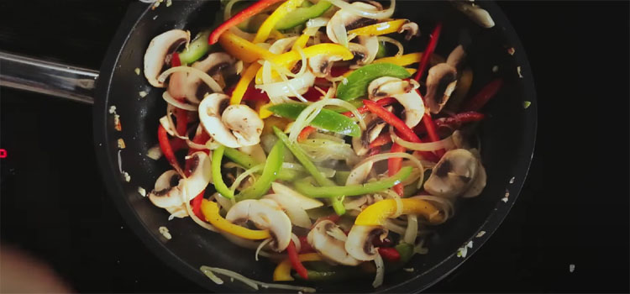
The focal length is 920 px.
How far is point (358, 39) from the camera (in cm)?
61.1
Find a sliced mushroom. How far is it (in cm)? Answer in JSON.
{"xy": [264, 219], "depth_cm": 58.9}
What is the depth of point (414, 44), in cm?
63.1
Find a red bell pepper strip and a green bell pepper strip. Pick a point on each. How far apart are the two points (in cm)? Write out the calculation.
Red bell pepper strip: at (397, 126), depth ≈ 59.8 cm
Green bell pepper strip: at (350, 188), depth ≈ 58.8 cm
Gap across the image ≈ 5.0 cm
Depth gap = 59.8 - 58.8 = 1.0 cm
Total distance = √(gap across the image² + depth gap²) = √(5.0² + 1.0²) = 5.1 cm
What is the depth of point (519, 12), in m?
0.656
